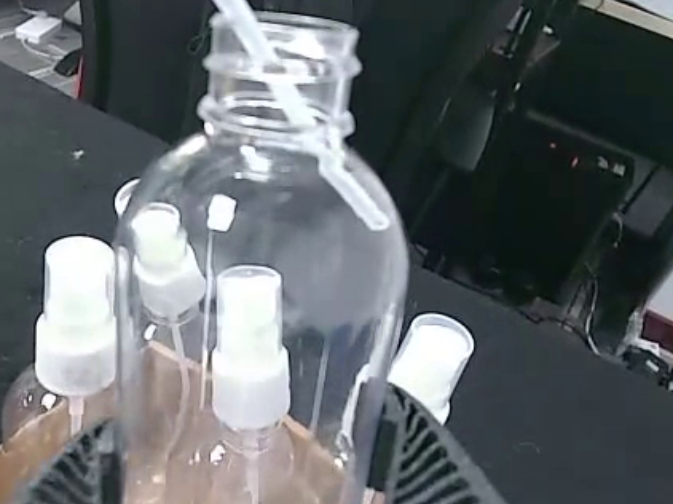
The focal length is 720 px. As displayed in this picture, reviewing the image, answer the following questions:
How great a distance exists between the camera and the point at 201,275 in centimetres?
10.4

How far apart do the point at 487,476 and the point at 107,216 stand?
9.20 inches

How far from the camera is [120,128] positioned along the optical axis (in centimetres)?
45.3

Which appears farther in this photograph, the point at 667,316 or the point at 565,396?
the point at 667,316

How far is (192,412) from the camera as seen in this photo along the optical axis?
10.9cm

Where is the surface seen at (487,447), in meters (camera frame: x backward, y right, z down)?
(-0.335, 0.069, 0.090)

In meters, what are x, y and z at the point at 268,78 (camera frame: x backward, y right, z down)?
(-0.099, -0.009, -0.023)

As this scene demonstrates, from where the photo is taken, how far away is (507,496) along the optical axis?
12.45 inches

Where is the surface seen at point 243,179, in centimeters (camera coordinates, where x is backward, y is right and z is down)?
(-10.3, -1.3, -1.0)

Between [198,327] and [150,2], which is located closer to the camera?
[198,327]

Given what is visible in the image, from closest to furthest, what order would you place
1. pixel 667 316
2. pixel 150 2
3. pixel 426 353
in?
pixel 426 353, pixel 150 2, pixel 667 316

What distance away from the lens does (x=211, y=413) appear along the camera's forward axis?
108mm

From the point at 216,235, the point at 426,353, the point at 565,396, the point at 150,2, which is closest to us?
the point at 216,235

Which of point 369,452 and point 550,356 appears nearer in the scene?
point 369,452

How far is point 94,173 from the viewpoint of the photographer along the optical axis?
0.41 m

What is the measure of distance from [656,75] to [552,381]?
921mm

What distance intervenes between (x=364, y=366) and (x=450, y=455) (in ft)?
0.06

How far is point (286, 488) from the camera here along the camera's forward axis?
0.12 metres

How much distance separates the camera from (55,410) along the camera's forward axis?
7.36 inches

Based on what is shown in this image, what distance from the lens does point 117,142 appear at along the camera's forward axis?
441 mm

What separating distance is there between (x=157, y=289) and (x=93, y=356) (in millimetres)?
82

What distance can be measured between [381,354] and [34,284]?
0.27 metres
